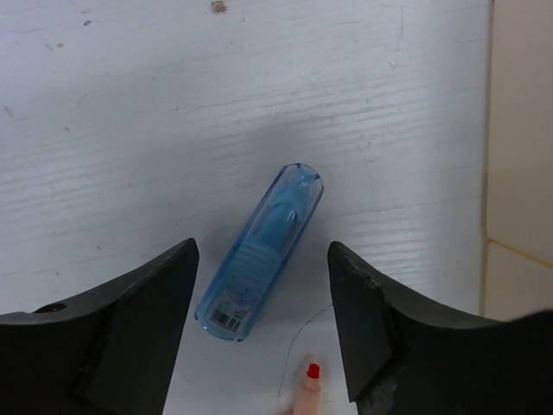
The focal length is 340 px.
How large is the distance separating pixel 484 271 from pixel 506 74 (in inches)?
3.34

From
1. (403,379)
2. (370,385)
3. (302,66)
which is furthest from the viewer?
(302,66)

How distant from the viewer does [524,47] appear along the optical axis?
120 millimetres

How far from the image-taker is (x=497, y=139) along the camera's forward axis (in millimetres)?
139

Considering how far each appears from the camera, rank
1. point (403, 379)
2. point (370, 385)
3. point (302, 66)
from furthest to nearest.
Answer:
point (302, 66) > point (370, 385) > point (403, 379)

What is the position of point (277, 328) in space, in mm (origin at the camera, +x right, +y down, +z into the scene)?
(0, 56, 162)

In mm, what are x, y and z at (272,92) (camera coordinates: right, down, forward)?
(-2, -51, 144)

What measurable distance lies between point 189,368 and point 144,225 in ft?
0.24

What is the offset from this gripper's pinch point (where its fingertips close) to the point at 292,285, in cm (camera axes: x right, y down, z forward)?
(1.4, 1.8, 0.9)

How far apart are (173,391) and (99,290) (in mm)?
104

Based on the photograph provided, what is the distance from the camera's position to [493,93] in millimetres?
139

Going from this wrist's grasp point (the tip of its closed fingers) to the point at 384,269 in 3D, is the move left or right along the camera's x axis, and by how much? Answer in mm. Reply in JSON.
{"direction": "right", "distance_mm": 56}

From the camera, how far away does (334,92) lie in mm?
143

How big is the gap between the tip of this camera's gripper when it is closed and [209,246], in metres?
0.03

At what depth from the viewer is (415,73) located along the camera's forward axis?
14.1cm

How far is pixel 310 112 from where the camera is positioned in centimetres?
14.5

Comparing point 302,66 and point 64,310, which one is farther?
point 302,66

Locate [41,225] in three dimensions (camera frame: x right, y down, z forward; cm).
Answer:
(-10.9, 0.6, 15.5)

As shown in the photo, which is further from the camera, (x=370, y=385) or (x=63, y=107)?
(x=63, y=107)

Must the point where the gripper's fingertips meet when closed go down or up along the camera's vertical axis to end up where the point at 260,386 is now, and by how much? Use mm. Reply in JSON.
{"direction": "down", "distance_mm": 70}

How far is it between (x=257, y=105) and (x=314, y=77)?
1.07 inches

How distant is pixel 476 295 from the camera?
0.16 metres

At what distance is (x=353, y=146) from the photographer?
14.7 cm

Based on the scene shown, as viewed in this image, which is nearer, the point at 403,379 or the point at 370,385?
the point at 403,379

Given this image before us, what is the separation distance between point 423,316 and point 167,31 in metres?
0.14

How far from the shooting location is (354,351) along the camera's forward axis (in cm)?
10.7

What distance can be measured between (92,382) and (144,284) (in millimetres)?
31
